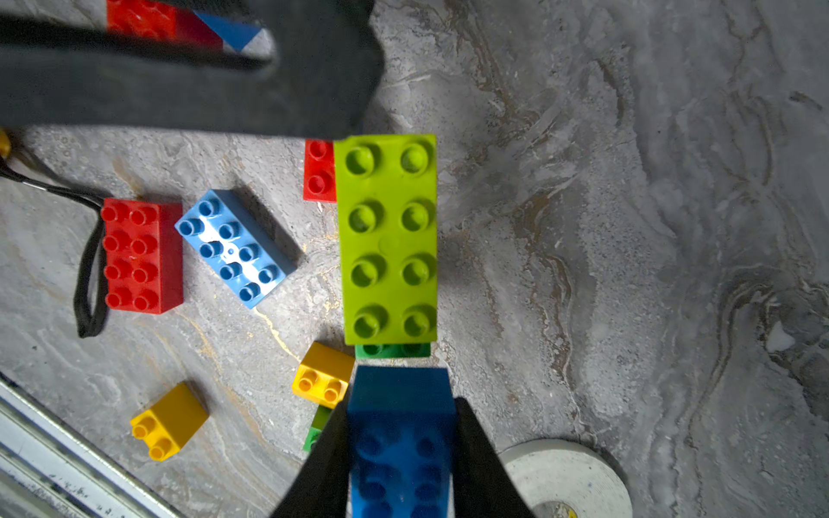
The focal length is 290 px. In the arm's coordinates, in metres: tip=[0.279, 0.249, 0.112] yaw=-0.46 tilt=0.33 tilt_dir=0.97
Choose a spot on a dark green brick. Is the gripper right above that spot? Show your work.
Dark green brick: pixel (391, 350)
Spot straight below the gripper: (403, 419)
Offset right in the image ≈ -0.004 m
Offset up in the image ≈ 0.014 m
Image right, in the arm's axes = (cos(yaw), sin(yaw)) = (cos(-0.46), sin(-0.46)) = (0.896, -0.444)
Image up, in the arm's axes = (-sin(yaw), cos(yaw)) = (0.444, 0.896)
Move = offset right × image right + offset up × image up = -0.004 × (0.896, -0.444) + 0.014 × (0.444, 0.896) = (0.003, 0.014) m
Target = tip + move = (0.279, 0.249) + (0.003, 0.014) = (0.282, 0.263) m
Distance to move = √(0.003² + 0.014²) = 0.014 m
Lined up (within 0.02 m)? 0.014 < 0.02, so yes
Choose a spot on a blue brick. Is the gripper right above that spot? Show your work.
Blue brick: pixel (400, 417)
Spot straight below the gripper: (403, 419)
Offset right in the image ≈ -0.001 m
Offset up in the image ≈ 0.009 m
Image right, in the arm's axes = (cos(yaw), sin(yaw)) = (cos(-0.46), sin(-0.46)) = (0.896, -0.444)
Image up, in the arm's axes = (-sin(yaw), cos(yaw)) = (0.444, 0.896)
Move = offset right × image right + offset up × image up = -0.001 × (0.896, -0.444) + 0.009 × (0.444, 0.896) = (0.003, 0.009) m
Target = tip + move = (0.279, 0.249) + (0.003, 0.009) = (0.282, 0.258) m
Distance to move = √(0.003² + 0.009²) = 0.009 m
Lined up (within 0.02 m)? 0.009 < 0.02, so yes
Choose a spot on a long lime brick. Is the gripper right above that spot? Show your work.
Long lime brick: pixel (387, 238)
Spot straight below the gripper: (403, 419)
Offset right in the image ≈ -0.005 m
Offset up in the image ≈ 0.055 m
Image right, in the arm's axes = (cos(yaw), sin(yaw)) = (cos(-0.46), sin(-0.46)) = (0.896, -0.444)
Image up, in the arm's axes = (-sin(yaw), cos(yaw)) = (0.444, 0.896)
Move = offset right × image right + offset up × image up = -0.005 × (0.896, -0.444) + 0.055 × (0.444, 0.896) = (0.020, 0.052) m
Target = tip + move = (0.279, 0.249) + (0.020, 0.052) = (0.299, 0.301) m
Distance to move = √(0.020² + 0.052²) = 0.056 m
Lined up (within 0.02 m)? 0.056 ≥ 0.02, so no
